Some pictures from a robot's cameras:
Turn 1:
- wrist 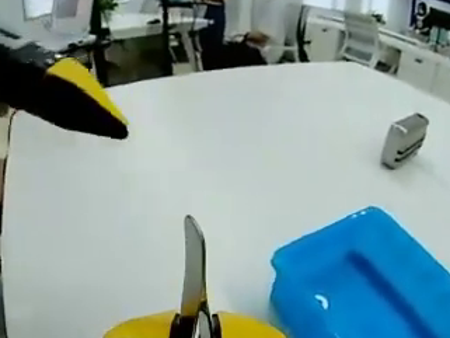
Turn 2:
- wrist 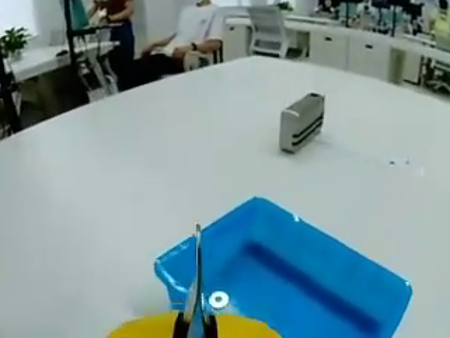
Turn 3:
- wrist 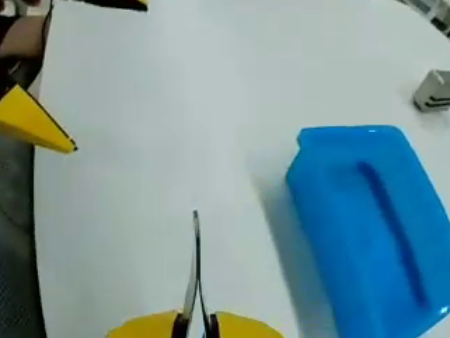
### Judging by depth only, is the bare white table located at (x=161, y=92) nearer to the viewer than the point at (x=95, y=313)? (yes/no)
No.

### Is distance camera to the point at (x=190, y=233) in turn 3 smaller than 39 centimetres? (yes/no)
Yes.

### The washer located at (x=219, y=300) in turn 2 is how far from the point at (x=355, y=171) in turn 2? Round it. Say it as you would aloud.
Twenty-eight centimetres.

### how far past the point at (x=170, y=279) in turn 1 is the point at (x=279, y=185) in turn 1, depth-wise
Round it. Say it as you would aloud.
Twelve centimetres.

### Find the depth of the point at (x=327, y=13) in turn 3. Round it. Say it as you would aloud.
Fifty-two centimetres.

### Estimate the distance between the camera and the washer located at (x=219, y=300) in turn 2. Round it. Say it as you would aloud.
Twenty-four centimetres.

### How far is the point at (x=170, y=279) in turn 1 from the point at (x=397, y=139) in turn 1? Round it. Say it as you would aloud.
Thirty-five centimetres.

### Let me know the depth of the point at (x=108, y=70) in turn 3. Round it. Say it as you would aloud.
Thirty centimetres.

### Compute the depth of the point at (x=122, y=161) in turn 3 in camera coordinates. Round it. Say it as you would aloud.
Twenty-three centimetres.

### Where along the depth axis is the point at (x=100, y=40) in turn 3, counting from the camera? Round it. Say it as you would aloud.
Thirty-three centimetres.

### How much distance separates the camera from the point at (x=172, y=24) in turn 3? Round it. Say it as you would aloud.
Thirty-seven centimetres.

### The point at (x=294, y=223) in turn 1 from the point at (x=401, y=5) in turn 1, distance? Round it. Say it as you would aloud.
Seven hundred fifty-one centimetres.

